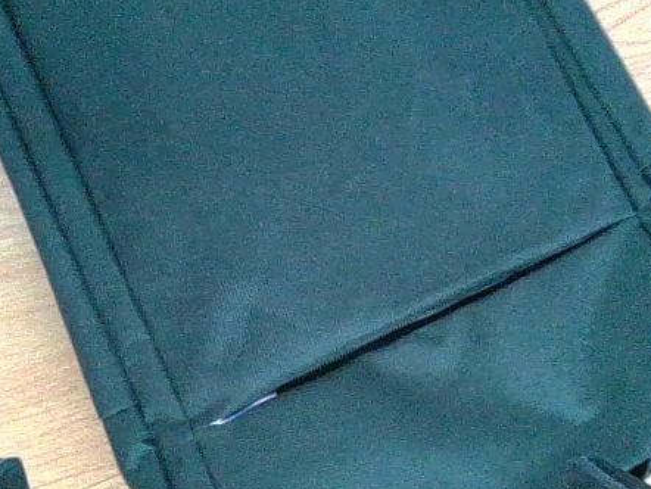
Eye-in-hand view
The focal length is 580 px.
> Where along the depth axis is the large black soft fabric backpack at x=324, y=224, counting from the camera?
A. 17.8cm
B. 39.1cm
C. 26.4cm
C
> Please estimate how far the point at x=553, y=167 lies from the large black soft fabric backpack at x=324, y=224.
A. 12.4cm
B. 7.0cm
A
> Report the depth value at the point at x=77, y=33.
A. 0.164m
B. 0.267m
B
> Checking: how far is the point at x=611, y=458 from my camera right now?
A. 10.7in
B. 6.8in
A
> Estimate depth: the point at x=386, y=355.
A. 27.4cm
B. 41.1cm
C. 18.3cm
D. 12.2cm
A
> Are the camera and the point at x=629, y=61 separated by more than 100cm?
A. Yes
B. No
B
